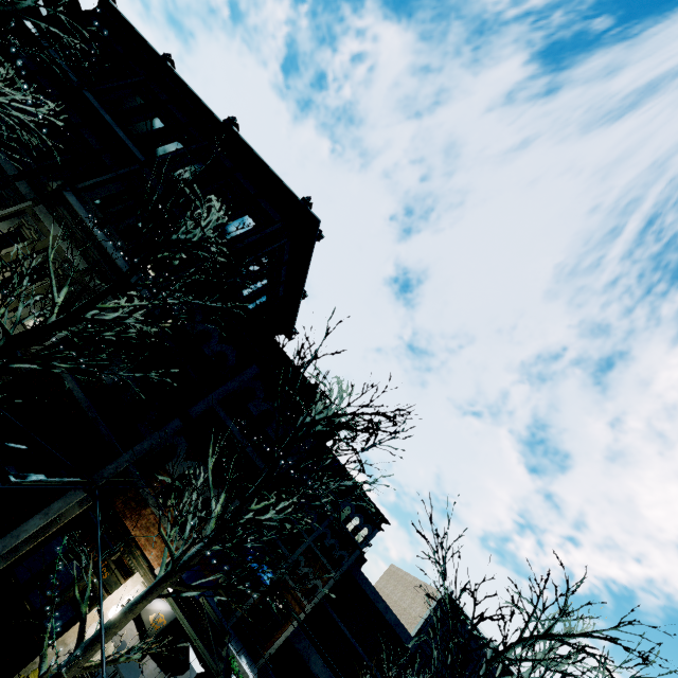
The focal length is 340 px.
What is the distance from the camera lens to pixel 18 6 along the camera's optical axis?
9.79 meters

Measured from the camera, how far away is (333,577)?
22.7 meters

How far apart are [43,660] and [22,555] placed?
14.9ft

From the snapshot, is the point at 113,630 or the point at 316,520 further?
the point at 316,520

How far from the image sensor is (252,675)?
63.5 ft

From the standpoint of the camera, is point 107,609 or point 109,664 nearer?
point 109,664

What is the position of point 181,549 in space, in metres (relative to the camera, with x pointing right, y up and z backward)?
(-3.39, -4.54, -7.31)

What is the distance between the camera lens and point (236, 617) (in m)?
20.2

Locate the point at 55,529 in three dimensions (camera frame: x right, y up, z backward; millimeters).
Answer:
(-7347, -4930, -8789)

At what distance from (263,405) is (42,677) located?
693 cm

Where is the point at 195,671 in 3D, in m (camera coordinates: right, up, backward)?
(-6.54, -15.14, -15.45)

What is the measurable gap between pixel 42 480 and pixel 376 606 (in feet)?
88.4

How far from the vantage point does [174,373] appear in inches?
428

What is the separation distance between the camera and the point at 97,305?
7312 millimetres

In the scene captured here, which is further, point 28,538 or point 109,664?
point 28,538

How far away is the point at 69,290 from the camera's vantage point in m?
10.9

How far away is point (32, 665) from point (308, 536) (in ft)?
61.6

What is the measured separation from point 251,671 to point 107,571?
57.3 ft

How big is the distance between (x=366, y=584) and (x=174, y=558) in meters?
25.1

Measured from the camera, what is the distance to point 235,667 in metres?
16.4

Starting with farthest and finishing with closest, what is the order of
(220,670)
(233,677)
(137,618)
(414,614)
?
(414,614)
(233,677)
(137,618)
(220,670)

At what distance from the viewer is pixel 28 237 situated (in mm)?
11242

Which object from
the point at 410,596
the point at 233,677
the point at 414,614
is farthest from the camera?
the point at 410,596
